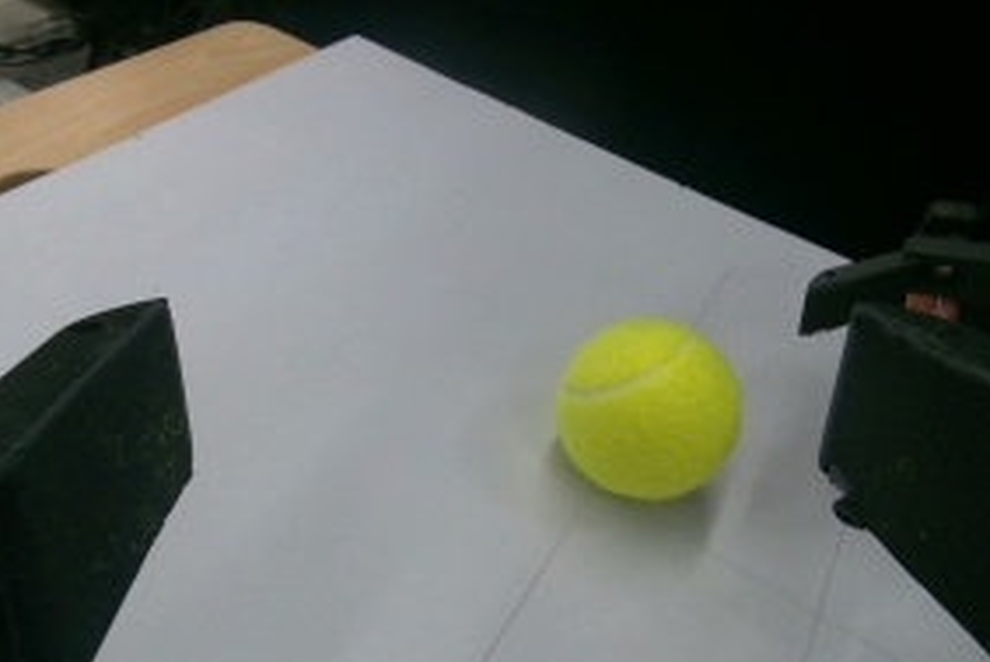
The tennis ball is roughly 2.5 inches across.
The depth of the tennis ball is 10.0 inches.
